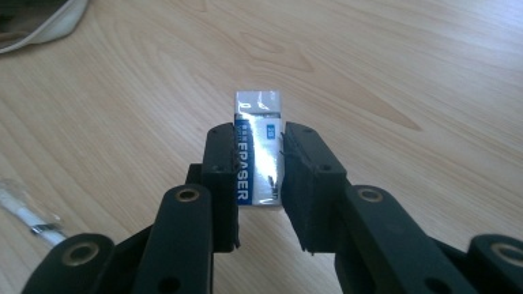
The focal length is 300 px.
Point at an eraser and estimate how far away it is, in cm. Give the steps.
Location: (256, 149)
Edges: (259, 91), (259, 204)
Size in the image = 204 − 91 = 113 px
Physical size ≈ 3.5 cm
Distance = focal length × physical size ÷ size in the image = 300 × 3.5 ÷ 113 = 9.3 cm
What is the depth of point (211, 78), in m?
0.202
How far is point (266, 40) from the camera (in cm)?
21.2
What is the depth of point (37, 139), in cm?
19.4
